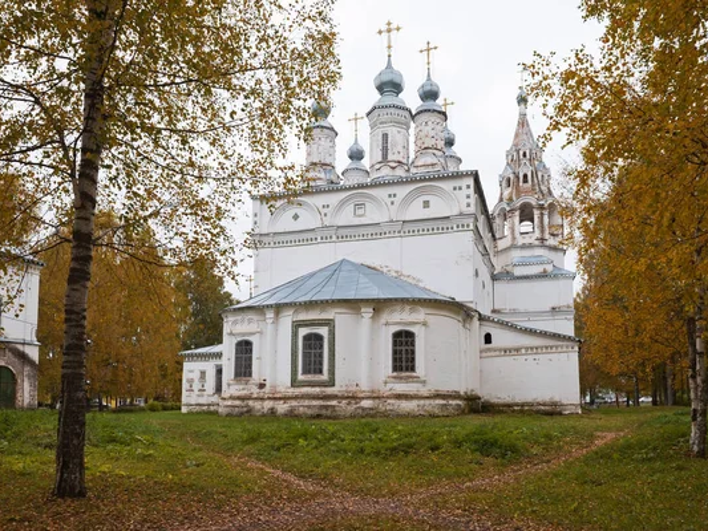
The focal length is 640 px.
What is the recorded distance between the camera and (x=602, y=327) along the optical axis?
1480 centimetres

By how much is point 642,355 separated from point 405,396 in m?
7.52

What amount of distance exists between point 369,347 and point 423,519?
44.5 ft

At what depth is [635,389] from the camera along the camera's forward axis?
1433 inches

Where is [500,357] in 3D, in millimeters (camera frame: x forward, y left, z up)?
(24570, -5634, -3559)

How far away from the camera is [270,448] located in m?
12.7

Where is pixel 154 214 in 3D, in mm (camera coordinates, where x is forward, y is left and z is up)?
(8696, 2674, 687)

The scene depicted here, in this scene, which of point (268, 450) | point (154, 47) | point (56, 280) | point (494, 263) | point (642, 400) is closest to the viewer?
point (154, 47)

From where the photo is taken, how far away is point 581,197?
40.9 ft

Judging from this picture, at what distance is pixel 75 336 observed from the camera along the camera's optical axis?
7.39 meters

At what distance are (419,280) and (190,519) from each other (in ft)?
63.9

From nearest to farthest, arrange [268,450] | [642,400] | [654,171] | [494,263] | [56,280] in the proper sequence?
[654,171] < [268,450] < [56,280] < [494,263] < [642,400]

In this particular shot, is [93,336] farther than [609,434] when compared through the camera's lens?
Yes

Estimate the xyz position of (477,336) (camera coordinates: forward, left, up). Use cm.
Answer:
(2484, -481, -277)

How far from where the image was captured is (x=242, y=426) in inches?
649

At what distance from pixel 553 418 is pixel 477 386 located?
157 inches

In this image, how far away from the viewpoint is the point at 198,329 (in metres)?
44.5

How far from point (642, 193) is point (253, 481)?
21.2ft

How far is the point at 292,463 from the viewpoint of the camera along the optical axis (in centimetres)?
1114

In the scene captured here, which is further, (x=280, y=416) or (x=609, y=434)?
(x=280, y=416)

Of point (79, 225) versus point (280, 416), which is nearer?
point (79, 225)

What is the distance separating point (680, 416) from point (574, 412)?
5996mm

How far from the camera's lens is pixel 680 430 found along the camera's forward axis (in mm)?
12503
